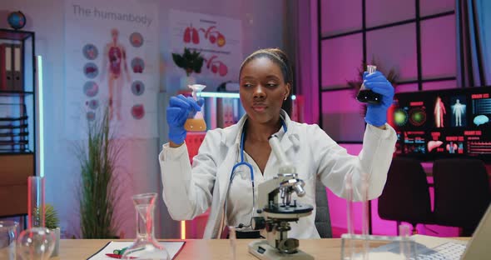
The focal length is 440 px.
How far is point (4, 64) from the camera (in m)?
3.289
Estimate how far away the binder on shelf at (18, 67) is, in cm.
332.9
